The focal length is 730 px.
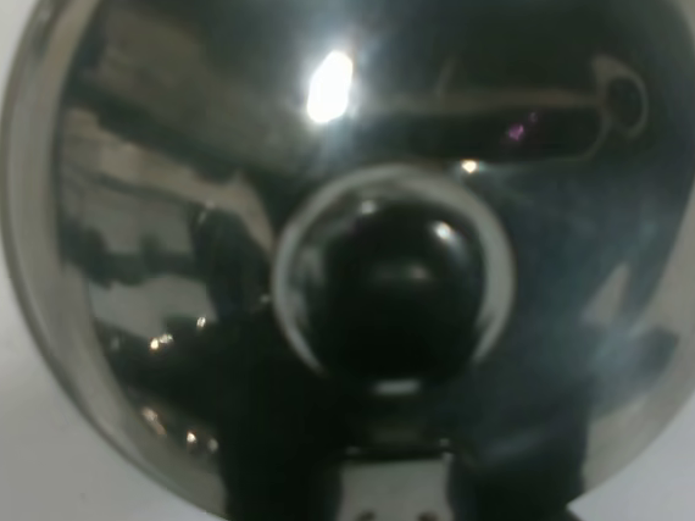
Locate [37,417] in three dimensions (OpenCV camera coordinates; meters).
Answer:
(-0.082, 0.042, 0.197)

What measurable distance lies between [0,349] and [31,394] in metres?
0.017

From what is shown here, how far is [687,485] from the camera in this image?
31.0 cm

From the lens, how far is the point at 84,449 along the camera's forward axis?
213mm

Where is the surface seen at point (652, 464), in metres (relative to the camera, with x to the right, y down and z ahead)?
(0.129, 0.086, 0.310)

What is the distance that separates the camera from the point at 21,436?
0.648 ft

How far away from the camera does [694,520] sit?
0.309m

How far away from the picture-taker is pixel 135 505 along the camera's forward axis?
0.779ft

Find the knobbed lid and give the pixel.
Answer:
(393, 288)

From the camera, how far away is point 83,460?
0.704ft

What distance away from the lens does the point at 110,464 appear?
0.222m

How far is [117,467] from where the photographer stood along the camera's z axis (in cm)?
22.4
